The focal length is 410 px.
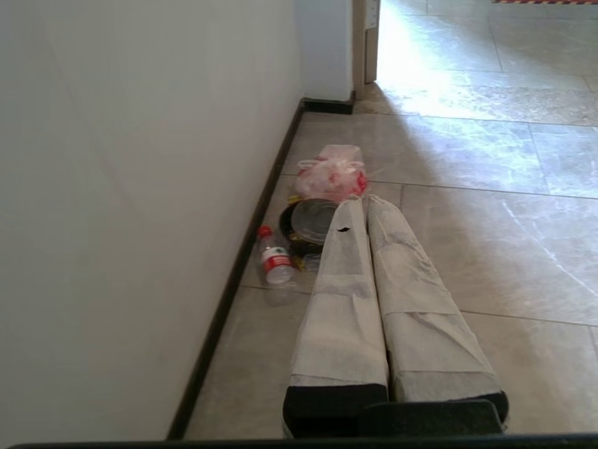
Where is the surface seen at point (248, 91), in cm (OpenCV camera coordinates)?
(-11.4, -30.1, 94.3)

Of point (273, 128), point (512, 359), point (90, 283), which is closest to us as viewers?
point (90, 283)

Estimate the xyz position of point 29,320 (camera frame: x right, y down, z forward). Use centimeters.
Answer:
(-26.5, 9.5, 41.8)

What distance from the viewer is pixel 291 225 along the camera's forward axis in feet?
3.20

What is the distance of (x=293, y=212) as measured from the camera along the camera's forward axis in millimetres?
1000

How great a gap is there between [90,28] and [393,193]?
33.44 inches

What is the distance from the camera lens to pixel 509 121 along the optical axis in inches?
52.75

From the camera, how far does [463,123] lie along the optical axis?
1.36m

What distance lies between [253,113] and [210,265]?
1.264 ft

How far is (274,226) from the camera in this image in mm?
1085

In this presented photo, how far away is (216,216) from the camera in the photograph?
83.5 centimetres

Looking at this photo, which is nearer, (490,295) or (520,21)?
(490,295)

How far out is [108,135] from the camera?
1.655ft

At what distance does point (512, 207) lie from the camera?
1.06 metres

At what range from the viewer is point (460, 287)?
89.9 centimetres

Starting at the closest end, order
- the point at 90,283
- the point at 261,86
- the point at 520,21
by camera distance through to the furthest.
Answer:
the point at 90,283 < the point at 261,86 < the point at 520,21

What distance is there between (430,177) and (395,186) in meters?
0.11

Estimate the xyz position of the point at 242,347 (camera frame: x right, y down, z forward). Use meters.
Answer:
(-0.117, 0.255, 0.852)

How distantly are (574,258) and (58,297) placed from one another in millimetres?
1028

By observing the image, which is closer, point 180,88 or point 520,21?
point 180,88

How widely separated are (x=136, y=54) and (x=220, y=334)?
0.57 metres

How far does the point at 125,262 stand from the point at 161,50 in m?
0.30

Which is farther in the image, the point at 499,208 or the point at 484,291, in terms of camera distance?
the point at 499,208
